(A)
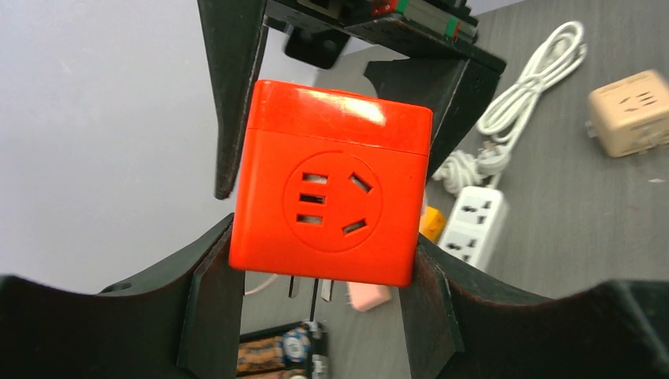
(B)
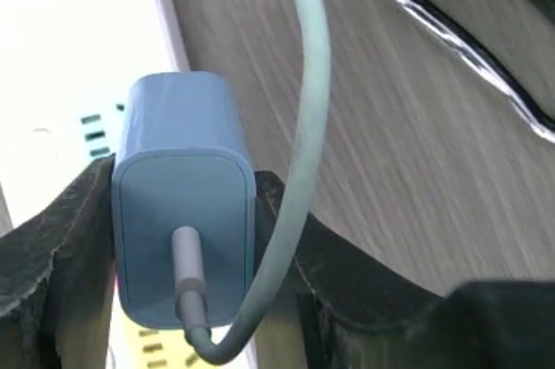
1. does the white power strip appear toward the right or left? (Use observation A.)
Right.
